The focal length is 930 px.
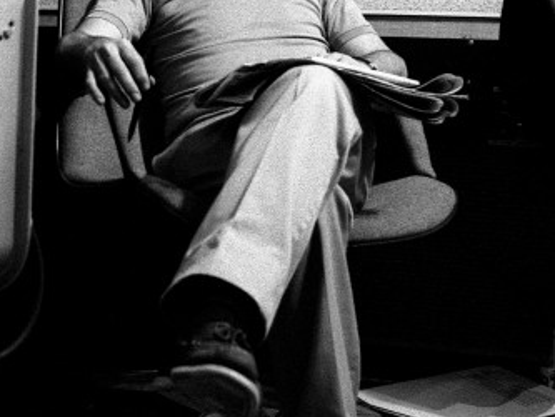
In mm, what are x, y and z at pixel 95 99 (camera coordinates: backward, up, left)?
(-1309, 156, 259)

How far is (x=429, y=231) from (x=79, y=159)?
0.56m

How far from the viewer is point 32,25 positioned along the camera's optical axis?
1098 millimetres

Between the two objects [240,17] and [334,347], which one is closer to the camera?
[334,347]

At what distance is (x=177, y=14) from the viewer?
5.50 ft

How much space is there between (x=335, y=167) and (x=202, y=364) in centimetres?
35

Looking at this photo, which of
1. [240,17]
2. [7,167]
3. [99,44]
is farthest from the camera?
[240,17]

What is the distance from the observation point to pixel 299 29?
1.70 m

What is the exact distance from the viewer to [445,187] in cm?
159

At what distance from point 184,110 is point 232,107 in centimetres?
17

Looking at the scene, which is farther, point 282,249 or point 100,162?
point 100,162

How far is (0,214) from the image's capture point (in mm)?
1085

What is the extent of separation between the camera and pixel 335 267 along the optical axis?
1.25 m

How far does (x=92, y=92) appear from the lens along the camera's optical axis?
1.32 m

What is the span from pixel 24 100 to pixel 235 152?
0.29 meters

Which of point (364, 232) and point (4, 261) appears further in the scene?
point (364, 232)

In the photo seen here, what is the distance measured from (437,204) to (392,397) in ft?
1.37

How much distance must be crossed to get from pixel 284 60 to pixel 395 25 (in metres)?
0.61

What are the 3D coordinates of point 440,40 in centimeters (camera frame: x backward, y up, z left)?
(-186, 33, -32)

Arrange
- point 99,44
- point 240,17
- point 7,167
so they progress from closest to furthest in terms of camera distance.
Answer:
1. point 7,167
2. point 99,44
3. point 240,17

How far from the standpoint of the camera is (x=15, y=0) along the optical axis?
1083mm

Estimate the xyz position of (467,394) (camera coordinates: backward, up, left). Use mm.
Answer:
(-1796, -344, -351)

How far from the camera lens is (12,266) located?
44.7 inches
